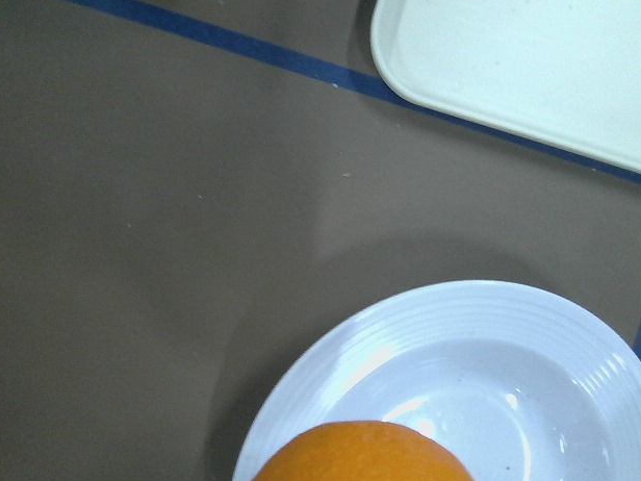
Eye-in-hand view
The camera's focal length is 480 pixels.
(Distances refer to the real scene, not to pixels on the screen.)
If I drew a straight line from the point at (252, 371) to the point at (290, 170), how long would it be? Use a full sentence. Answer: From the point at (252, 371) to the point at (290, 170) it is 10.1cm.
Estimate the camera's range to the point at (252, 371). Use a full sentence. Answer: Along the camera's viewing axis, the point at (252, 371) is 23.9cm out.
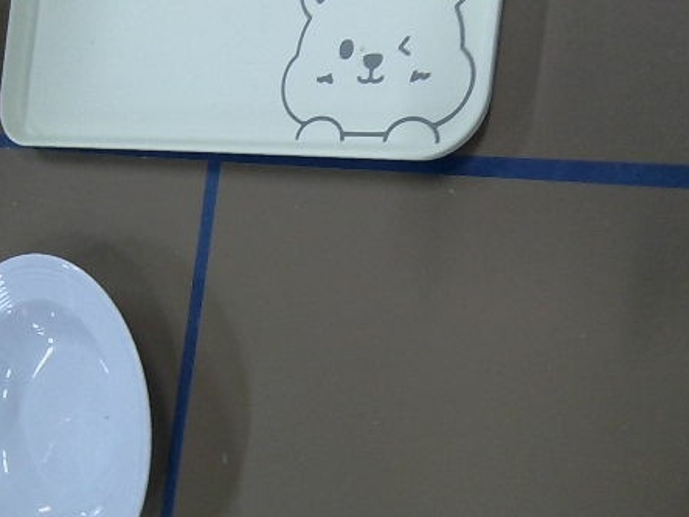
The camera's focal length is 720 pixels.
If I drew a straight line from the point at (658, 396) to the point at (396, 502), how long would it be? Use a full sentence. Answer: From the point at (658, 396) to the point at (396, 502) it is 13.7cm.
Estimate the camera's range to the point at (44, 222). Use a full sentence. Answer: Along the camera's viewing axis, the point at (44, 222) is 51.8cm out.
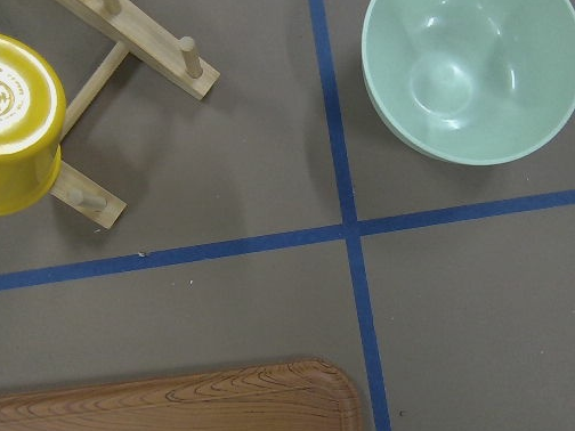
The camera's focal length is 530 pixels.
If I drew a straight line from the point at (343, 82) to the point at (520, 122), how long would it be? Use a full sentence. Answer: From the point at (343, 82) to the point at (520, 122) it is 11.4cm.
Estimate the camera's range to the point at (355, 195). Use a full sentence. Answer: Along the camera's viewing axis, the point at (355, 195) is 34.9cm out.
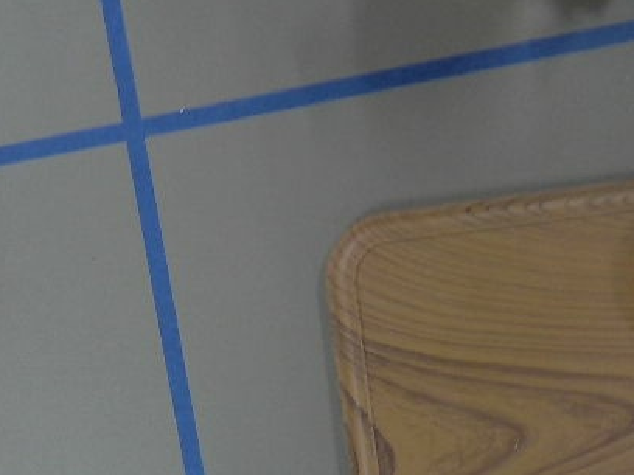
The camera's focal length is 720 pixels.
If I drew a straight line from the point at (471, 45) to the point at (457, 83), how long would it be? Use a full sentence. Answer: From the point at (471, 45) to the point at (457, 83) it is 2.0cm.
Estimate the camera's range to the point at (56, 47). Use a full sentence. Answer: Along the camera's viewing axis, the point at (56, 47) is 38.7cm out.
